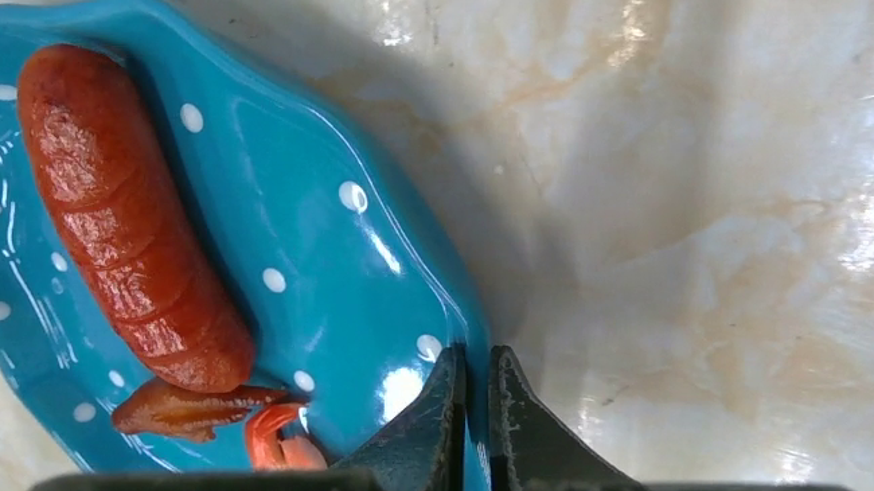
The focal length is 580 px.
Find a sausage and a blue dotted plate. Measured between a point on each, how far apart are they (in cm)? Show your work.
Sausage: pixel (106, 190), depth ≈ 13.8 cm
Blue dotted plate: pixel (328, 248), depth ≈ 14.8 cm
Gap across the image ≈ 5.2 cm
Depth gap = 14.8 - 13.8 = 1.0 cm
Distance = √(gap across the image² + depth gap²) = √(5.2² + 1.0²) = 5.3 cm
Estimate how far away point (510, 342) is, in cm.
15.5
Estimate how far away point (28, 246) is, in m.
0.194
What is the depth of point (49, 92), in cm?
13.0
